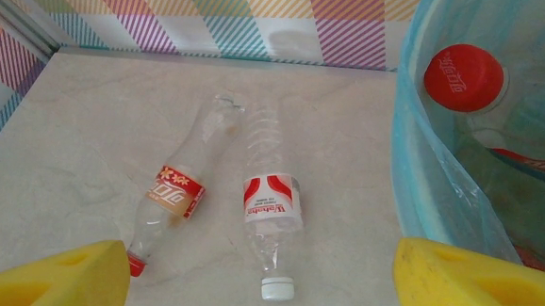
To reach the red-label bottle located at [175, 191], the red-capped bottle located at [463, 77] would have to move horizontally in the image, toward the left.
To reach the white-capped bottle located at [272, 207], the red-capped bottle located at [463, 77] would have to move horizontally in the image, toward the left.
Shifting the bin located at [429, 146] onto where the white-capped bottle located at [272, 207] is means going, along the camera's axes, 1.5in to the left, 3.2in down and 10.2in forward.
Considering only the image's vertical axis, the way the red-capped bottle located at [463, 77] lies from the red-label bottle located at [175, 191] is up.
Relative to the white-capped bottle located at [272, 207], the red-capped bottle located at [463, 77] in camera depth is closer.
